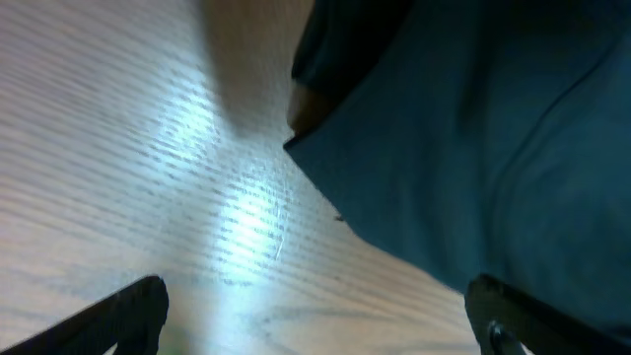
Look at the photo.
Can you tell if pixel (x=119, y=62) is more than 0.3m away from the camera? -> No
